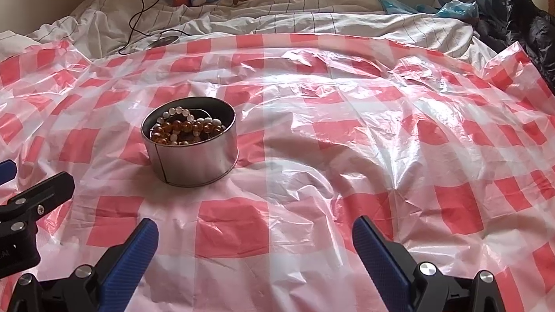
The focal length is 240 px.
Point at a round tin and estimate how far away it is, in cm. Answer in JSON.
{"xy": [200, 164], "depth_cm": 21.6}
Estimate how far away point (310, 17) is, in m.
0.597
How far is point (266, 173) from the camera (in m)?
0.229
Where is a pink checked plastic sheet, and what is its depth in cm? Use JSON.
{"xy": [257, 298], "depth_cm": 13.9}
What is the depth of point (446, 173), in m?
0.193
